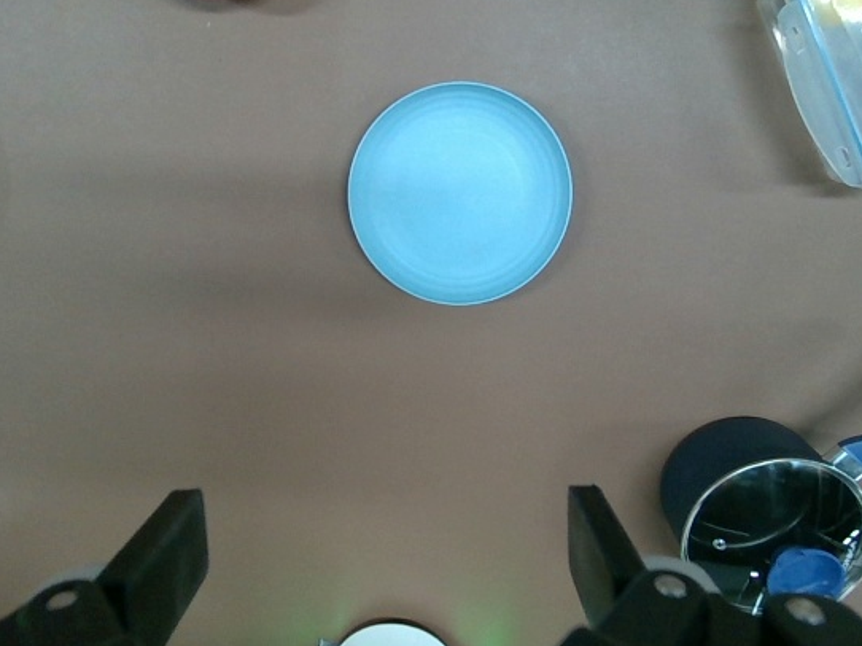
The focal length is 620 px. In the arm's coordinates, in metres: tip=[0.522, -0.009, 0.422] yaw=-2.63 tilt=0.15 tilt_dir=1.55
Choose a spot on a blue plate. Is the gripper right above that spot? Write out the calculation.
Blue plate: at (458, 193)
Where the gripper would land: (448, 225)
Error right in the picture ≈ 0.010 m
Error up in the picture ≈ 0.030 m
Picture right, in the arm's axes = (cos(yaw), sin(yaw)) = (cos(-2.63), sin(-2.63)) = (-0.872, -0.490)
Picture up, in the arm's axes = (-sin(yaw), cos(yaw)) = (0.490, -0.872)
Move = error right * picture right + error up * picture up = 0.010 * (-0.872, -0.490) + 0.030 * (0.490, -0.872) = (0.006, -0.031) m
New position = tip + move = (0.522, -0.009) + (0.006, -0.031) = (0.528, -0.040) m
Distance to move = sqrt(0.006^2 + (-0.031)^2) = 0.032 m
Lined up (within 0.02 m)? 0.032 >= 0.02, so no
